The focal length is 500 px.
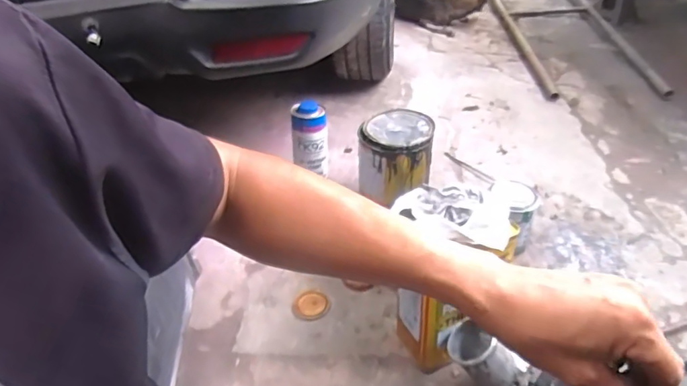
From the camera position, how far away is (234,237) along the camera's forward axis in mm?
426

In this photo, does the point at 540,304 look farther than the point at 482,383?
No

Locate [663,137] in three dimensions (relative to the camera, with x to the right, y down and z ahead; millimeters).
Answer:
(897, -157, 1382)

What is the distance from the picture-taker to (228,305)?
989mm

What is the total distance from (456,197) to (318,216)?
1.358ft

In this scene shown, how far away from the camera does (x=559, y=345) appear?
328 mm

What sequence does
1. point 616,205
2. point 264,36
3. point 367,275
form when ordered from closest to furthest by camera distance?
point 367,275 → point 264,36 → point 616,205

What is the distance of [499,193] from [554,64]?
40.12 inches

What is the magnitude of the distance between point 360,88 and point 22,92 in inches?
57.12

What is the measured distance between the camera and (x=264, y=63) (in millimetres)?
974

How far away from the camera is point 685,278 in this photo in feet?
3.23

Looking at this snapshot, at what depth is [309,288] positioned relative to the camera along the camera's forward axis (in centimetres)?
99.7

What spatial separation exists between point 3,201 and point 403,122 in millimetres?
939

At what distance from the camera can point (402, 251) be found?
0.37 metres

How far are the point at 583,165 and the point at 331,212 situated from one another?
109.9cm

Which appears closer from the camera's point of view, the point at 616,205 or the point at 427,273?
the point at 427,273

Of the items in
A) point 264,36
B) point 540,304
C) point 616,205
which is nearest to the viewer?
point 540,304

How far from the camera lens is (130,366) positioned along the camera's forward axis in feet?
0.88

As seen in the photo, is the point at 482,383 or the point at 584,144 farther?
the point at 584,144

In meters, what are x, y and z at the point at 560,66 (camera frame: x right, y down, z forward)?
(0.786, -0.457, 1.778)

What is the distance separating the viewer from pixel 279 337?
0.91m

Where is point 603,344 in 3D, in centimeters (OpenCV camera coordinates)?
(16.3, 9.5, 31.5)

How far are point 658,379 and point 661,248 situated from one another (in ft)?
2.89
